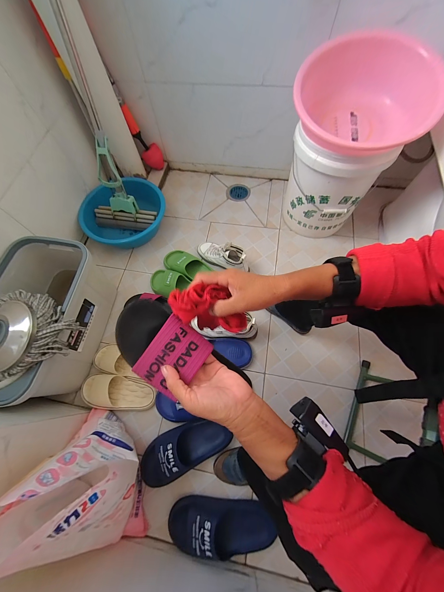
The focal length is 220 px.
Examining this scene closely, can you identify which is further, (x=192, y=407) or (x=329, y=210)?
(x=329, y=210)

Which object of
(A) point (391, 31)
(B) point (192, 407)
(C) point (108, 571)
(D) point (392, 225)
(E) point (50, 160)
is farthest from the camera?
(D) point (392, 225)

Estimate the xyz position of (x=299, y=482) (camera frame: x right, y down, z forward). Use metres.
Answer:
(0.079, 0.193, 0.221)

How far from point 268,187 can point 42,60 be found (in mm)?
890

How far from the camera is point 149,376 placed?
0.283m

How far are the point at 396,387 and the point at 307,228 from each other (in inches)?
25.36

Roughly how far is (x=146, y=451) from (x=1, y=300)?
1.841 ft

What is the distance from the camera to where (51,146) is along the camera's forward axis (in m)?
0.762

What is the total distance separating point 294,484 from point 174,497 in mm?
570

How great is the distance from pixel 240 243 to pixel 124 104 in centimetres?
70.7

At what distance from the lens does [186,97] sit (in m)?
0.874

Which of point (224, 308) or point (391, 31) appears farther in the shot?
point (391, 31)

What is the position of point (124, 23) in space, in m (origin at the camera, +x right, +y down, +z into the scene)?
(-0.303, -0.837, 0.693)

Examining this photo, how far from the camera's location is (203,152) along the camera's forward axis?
1067 millimetres

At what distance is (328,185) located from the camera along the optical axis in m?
0.701

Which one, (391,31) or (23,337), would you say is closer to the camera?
(23,337)

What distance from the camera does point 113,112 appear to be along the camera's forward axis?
85.0 cm

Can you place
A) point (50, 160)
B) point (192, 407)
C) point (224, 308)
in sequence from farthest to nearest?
point (50, 160), point (224, 308), point (192, 407)

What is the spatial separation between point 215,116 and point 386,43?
0.560 m

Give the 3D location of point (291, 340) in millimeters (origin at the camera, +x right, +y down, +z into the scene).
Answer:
(239, 157, 762)

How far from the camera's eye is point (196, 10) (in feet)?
2.133

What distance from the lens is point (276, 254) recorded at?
91.1 cm

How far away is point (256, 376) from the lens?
2.384 ft
